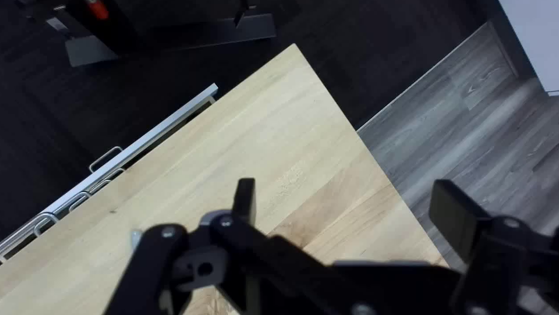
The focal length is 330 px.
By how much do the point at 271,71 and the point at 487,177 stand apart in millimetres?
1519

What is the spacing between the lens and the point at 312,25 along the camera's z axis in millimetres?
1240

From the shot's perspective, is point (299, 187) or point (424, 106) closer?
point (299, 187)

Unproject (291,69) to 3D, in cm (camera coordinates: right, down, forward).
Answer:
(1.4, -9.9, 36.7)

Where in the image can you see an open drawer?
(143, 144)

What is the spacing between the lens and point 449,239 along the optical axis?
143 millimetres

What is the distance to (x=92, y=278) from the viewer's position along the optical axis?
1.095 ft

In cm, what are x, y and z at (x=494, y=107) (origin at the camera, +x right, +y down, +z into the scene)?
(98.5, -22.8, 148.1)

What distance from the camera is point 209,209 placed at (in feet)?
1.17

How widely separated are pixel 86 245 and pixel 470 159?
1.56 meters

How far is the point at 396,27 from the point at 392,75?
7.62 inches

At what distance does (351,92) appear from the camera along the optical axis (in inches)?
51.42

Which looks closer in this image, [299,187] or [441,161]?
[299,187]

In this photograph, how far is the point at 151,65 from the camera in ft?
3.74

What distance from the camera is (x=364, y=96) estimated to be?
1.32m

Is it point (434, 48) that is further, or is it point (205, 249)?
point (434, 48)

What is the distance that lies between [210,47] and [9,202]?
84.3 centimetres

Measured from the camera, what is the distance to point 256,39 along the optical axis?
1208 millimetres
